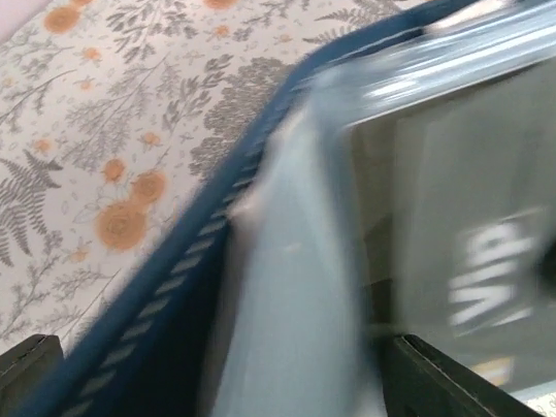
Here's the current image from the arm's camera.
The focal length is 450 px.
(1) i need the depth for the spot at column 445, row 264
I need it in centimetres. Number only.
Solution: 8.8
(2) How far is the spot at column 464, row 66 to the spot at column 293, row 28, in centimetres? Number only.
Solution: 42.9
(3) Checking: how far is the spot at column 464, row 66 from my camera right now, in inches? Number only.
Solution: 2.7
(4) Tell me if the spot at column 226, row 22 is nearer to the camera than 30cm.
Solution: No
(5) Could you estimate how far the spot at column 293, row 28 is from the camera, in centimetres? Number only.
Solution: 46.4
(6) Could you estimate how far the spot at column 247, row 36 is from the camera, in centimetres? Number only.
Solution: 45.8
